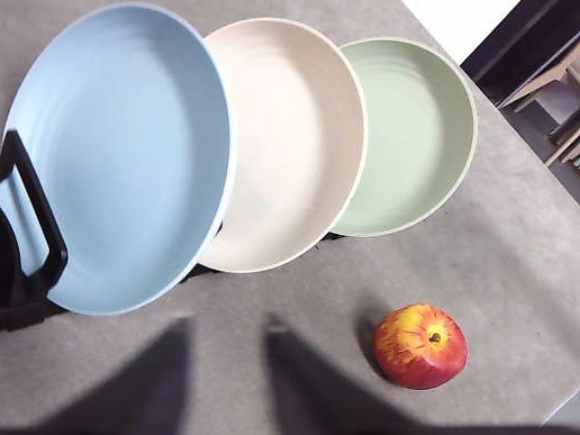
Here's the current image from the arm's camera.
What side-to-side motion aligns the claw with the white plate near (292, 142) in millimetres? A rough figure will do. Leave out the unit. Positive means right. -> +51
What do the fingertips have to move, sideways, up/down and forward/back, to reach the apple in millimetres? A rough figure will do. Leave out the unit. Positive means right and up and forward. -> (+163, -174, +254)
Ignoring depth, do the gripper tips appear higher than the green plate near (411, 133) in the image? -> no
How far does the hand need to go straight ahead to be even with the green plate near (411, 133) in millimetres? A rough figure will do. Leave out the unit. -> 390
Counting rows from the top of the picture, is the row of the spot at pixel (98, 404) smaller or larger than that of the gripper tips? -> larger
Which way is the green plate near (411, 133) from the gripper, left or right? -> right
